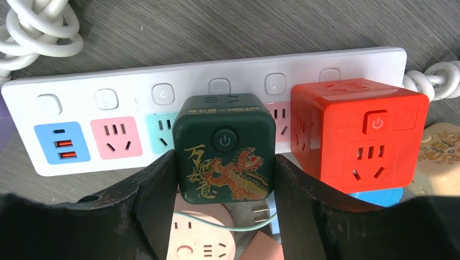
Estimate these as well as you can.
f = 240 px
If the picture were reflected across its vertical centre line, is the white power strip then to the left or right of the dark green dragon-printed cube plug?
A. right
B. left

A

To have a horizontal scan of the image reach the dark green dragon-printed cube plug only after the white power strip, should it begin at the left or right edge?
A. right
B. left

B

